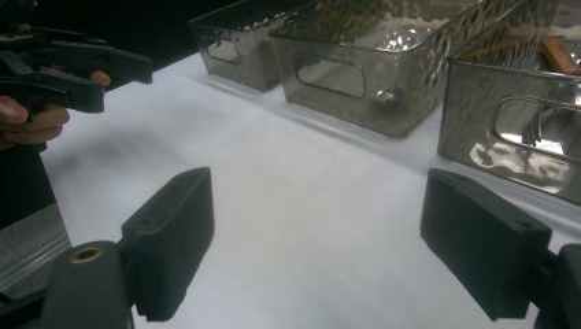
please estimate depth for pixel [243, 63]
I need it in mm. Approx. 369 mm.
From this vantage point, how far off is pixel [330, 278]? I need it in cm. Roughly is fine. Approx. 17 cm.
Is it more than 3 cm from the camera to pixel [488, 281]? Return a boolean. True
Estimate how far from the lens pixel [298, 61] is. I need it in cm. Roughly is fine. Approx. 29 cm.
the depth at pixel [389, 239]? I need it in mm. Approx. 183 mm.
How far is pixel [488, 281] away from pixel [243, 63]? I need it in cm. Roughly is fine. Approx. 35 cm.
